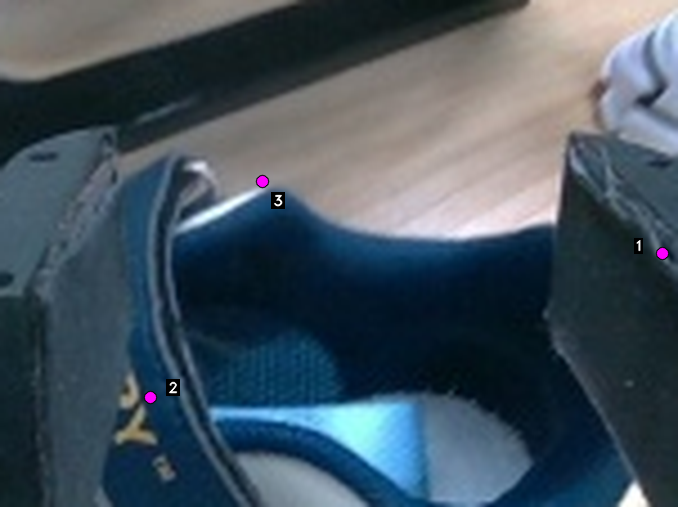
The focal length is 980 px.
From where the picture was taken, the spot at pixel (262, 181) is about 30.4 centimeters away.
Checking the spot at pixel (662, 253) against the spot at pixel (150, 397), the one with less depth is the spot at pixel (662, 253).
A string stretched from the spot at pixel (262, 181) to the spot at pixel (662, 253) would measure 22.1 centimeters.
